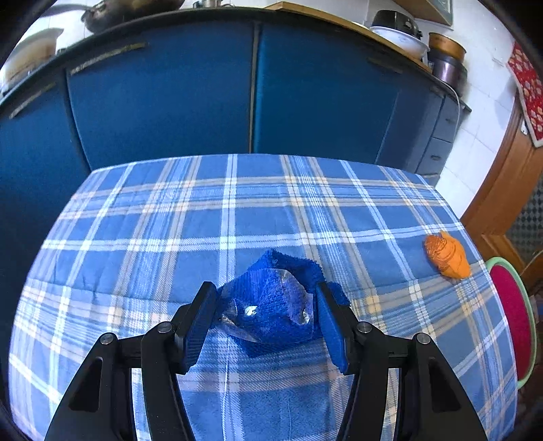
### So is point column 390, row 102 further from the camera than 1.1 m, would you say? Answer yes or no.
no

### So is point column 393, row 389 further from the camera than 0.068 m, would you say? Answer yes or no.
yes

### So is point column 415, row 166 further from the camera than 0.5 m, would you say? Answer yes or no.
yes

